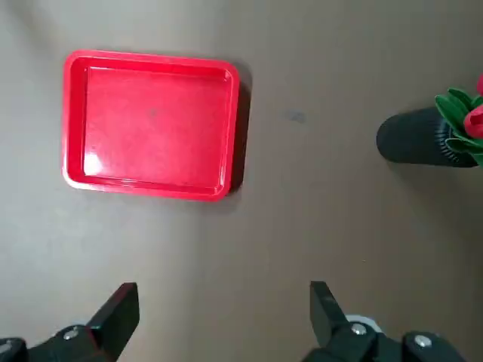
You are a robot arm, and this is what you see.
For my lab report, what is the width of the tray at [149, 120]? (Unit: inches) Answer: around 12.9 inches
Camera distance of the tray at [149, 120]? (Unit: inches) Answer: around 22.8 inches
